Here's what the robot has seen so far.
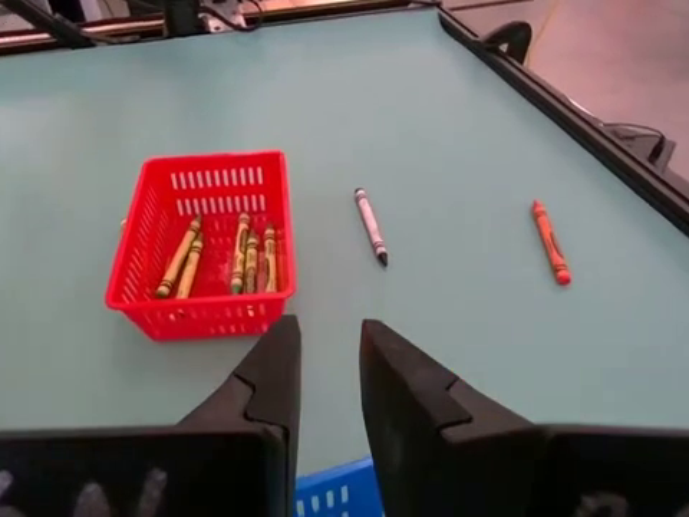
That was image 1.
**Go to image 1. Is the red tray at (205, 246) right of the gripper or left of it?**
left

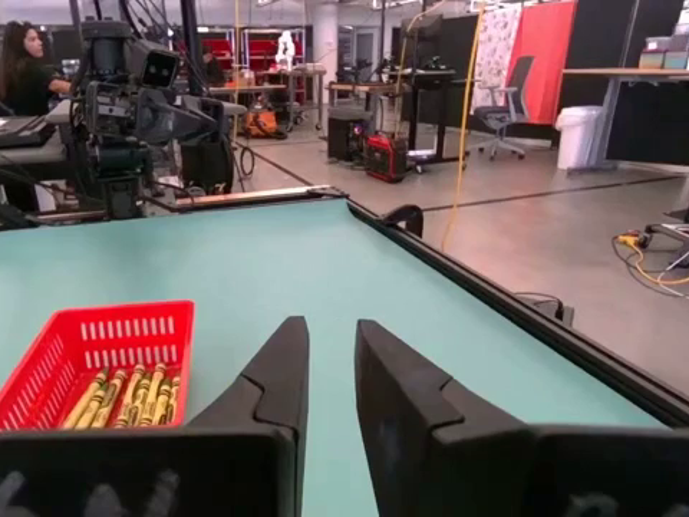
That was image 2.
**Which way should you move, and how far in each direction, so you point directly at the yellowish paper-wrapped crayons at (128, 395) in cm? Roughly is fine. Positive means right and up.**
-13, -16

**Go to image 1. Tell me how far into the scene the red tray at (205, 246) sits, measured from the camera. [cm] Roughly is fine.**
38

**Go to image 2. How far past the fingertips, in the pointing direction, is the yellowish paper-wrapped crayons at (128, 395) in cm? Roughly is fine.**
20

